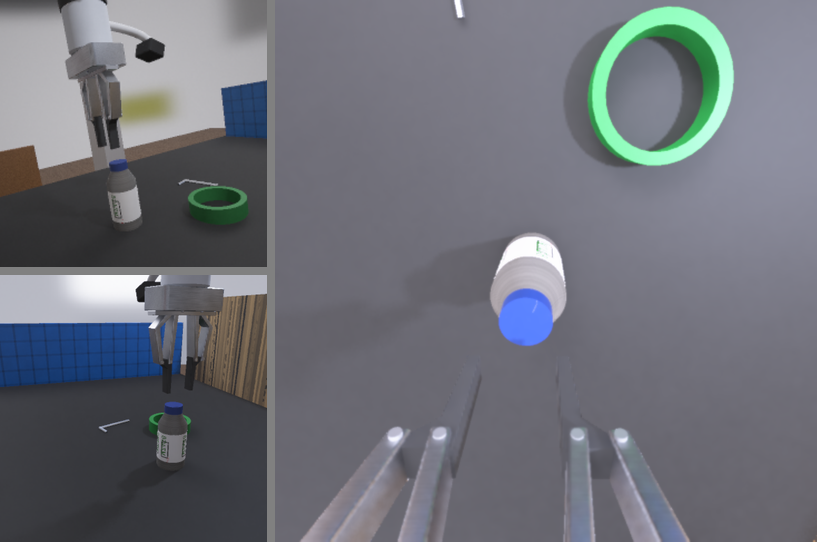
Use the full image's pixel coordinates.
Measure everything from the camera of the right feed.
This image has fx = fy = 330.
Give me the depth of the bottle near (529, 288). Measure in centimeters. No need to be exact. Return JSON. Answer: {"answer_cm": 19}
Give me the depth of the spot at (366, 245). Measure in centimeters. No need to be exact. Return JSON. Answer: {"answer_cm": 28}
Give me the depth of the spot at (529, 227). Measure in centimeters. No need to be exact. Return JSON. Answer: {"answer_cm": 28}
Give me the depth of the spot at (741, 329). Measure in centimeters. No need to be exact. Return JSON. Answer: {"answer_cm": 31}
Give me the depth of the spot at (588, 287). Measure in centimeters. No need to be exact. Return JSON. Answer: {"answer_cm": 30}
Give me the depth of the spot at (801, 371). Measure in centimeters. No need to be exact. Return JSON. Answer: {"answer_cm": 33}
